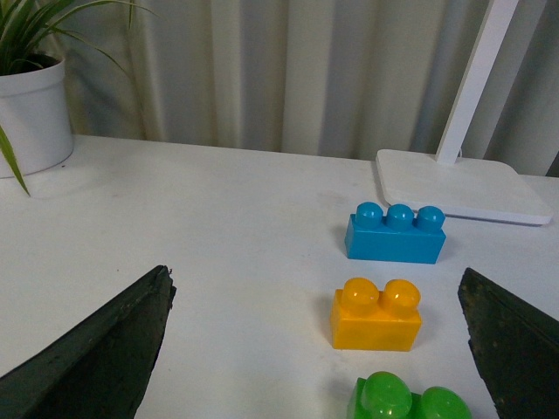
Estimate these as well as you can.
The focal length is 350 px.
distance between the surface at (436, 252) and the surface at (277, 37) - 0.434 metres.
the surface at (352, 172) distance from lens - 0.554 metres.
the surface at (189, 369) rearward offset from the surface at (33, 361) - 0.200 metres.
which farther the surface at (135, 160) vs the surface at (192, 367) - The surface at (135, 160).
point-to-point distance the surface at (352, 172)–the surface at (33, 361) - 0.525 metres.
